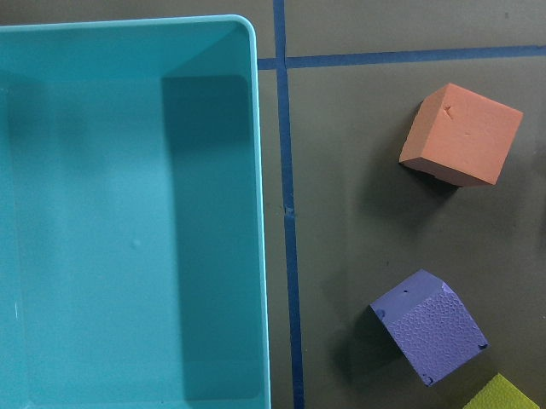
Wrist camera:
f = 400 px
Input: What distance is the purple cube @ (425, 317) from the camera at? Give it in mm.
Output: 311mm
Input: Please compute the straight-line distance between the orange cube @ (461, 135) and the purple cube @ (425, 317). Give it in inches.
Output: 5.7in
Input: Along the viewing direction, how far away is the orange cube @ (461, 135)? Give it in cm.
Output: 30.4cm
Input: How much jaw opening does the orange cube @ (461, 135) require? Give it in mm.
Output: 78mm
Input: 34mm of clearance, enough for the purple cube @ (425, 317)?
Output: No
